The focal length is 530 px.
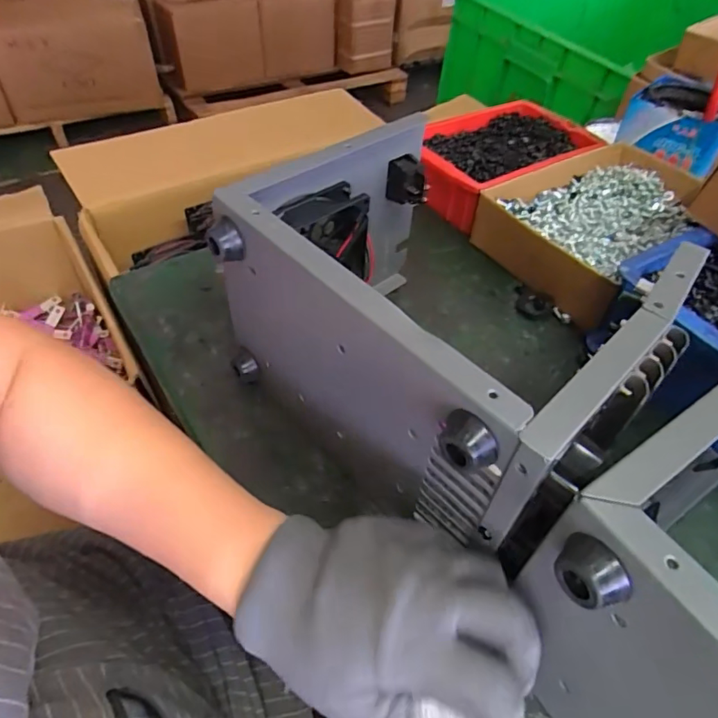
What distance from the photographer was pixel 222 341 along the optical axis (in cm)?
42.3

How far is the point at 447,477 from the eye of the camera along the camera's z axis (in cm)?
26.1

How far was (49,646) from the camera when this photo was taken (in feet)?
0.976

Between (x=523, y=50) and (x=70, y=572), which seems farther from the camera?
(x=523, y=50)

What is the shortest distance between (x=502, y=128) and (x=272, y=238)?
443 millimetres

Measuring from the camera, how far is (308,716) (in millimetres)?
404

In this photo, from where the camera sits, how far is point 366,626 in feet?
0.734

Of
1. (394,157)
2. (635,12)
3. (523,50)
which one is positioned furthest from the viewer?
(635,12)

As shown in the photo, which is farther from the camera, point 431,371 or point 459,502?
point 459,502

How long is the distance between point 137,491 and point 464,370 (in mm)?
176

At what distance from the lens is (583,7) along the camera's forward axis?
117.2cm

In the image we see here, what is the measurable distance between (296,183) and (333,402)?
13.7 cm

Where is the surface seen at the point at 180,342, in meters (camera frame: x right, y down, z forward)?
(-0.142, -0.013, 0.424)

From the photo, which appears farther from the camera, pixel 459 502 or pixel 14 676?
pixel 459 502

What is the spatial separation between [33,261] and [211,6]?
1.915 metres

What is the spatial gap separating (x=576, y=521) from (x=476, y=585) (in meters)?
0.062

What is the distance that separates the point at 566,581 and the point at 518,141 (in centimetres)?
52.8

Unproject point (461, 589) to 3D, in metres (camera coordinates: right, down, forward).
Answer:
(0.044, 0.098, 0.227)

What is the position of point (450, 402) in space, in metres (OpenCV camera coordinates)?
(0.039, 0.018, 0.224)

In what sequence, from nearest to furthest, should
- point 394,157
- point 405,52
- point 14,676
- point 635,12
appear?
point 14,676 → point 394,157 → point 635,12 → point 405,52

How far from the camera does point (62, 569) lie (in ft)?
1.330

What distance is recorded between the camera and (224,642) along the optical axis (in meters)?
0.409

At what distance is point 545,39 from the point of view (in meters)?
0.907
